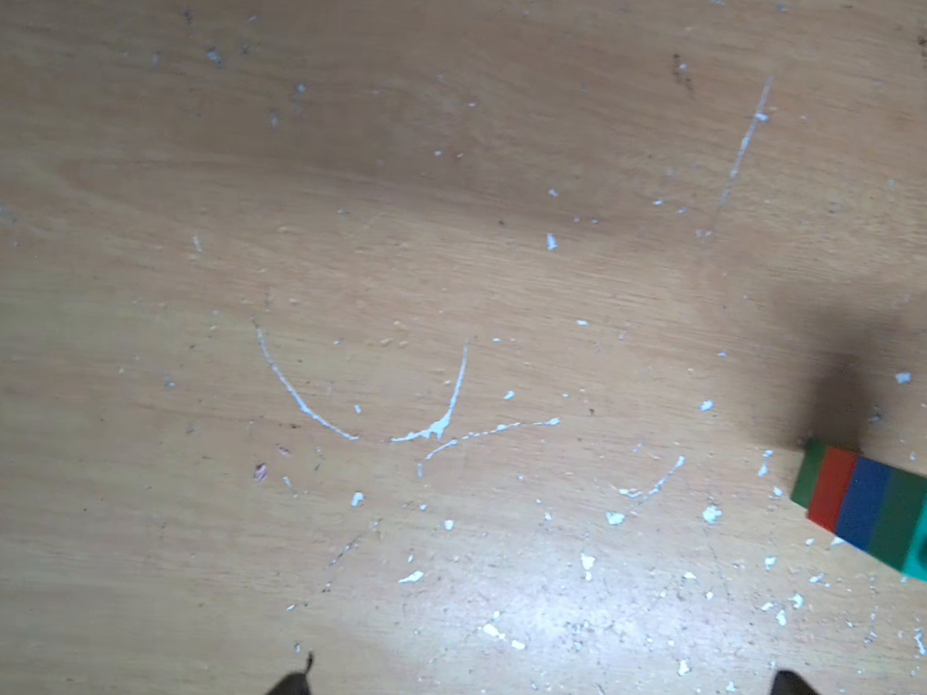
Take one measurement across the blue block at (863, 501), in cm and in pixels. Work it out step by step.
Actual size ≈ 3.1 cm
Edges: (849, 543), (877, 462)
Size in the image = √((877 − 849)² + (543 − 462)²) = 86 px
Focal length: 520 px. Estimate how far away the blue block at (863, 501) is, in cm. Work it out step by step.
Distance = focal length × actual size ÷ size in the image = 520 × 3.1 ÷ 86 = 18.7 cm
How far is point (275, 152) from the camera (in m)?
0.23
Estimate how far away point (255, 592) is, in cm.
25.8
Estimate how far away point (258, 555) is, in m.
0.26
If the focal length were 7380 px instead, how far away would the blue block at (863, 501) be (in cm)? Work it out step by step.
Distance = focal length × actual size ÷ size in the image = 7380 × 3.1 ÷ 86 = 266.0 cm
